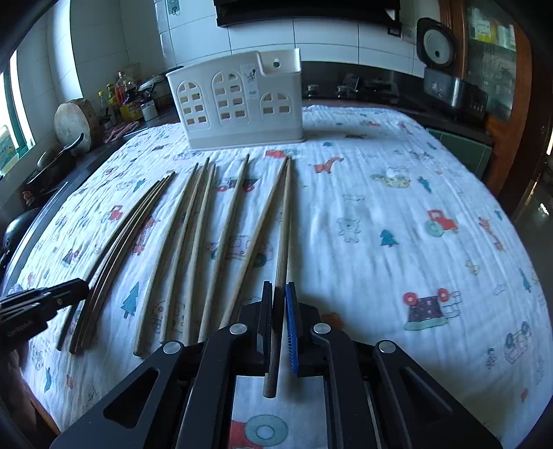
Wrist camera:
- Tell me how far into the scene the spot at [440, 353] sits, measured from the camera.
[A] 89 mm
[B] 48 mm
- A
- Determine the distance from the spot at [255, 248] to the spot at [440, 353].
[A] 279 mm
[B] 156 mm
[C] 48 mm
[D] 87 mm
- B
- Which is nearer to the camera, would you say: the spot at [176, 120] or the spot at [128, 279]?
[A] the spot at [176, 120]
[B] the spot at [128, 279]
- B
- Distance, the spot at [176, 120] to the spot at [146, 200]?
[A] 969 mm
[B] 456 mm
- B
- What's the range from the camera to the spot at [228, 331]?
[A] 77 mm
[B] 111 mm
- A
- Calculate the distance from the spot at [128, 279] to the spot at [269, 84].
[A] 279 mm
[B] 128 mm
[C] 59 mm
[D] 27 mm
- A
